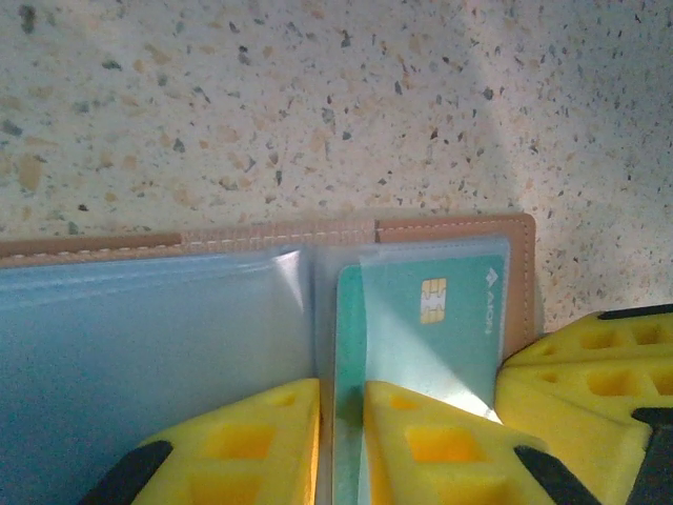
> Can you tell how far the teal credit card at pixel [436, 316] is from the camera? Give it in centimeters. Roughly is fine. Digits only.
10
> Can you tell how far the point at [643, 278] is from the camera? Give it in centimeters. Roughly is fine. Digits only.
16
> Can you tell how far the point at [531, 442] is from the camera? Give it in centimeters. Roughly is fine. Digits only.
6
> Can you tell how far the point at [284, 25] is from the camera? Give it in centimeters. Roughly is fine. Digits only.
9
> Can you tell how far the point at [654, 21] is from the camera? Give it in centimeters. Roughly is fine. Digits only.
15
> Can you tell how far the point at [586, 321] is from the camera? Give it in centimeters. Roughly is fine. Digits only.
13
